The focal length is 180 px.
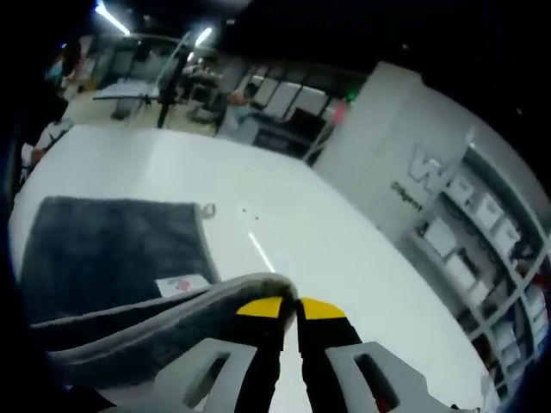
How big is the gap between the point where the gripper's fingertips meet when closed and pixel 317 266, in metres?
0.226

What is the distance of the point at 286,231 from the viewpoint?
389mm

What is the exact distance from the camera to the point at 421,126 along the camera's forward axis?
1714 mm

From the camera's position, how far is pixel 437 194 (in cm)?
123.3

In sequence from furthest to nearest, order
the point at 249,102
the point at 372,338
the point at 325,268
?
the point at 249,102
the point at 325,268
the point at 372,338

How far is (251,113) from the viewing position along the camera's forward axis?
208.2cm

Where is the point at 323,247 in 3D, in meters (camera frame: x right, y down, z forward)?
(0.083, 0.074, 0.409)

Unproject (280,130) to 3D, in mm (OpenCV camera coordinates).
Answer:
(-84, -1091, 2182)

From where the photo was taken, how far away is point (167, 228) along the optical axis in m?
0.226

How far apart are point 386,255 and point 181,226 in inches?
24.02

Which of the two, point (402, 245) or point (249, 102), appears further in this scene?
point (249, 102)

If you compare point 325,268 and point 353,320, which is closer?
point 353,320

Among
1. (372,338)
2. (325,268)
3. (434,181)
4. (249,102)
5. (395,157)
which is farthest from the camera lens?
(249,102)

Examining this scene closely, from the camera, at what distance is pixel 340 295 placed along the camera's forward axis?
1.000 ft

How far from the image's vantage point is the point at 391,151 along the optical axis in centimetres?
204.7

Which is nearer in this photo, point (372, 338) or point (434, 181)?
point (372, 338)

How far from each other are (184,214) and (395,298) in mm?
507

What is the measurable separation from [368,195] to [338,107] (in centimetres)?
131.6

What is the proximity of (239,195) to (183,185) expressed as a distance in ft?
0.436

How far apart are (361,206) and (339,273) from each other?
2.230 meters

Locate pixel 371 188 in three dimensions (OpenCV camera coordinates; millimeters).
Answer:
(1140, -353, 2270)

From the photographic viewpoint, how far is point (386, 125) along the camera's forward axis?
6.461 ft

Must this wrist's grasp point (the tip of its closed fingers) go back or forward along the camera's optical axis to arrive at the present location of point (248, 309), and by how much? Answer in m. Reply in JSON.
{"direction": "back", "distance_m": 0.040}

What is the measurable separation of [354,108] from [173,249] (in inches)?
110.23

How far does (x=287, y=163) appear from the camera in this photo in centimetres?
84.9

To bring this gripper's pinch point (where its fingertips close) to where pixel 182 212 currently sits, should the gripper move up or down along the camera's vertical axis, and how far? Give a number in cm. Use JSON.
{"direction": "up", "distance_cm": 5.9}

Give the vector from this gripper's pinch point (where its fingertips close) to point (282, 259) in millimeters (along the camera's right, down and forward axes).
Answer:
(-18, 23, 188)
